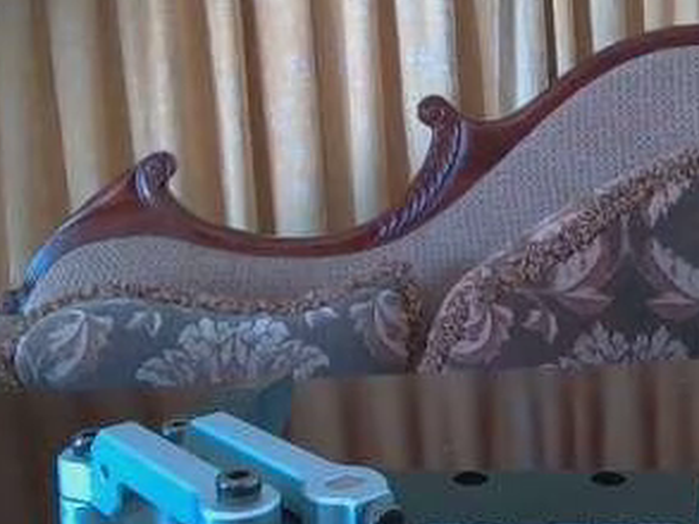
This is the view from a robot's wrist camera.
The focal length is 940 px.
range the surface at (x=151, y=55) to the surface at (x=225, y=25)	20cm
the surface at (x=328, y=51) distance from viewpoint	233cm
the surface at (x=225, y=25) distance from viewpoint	234cm
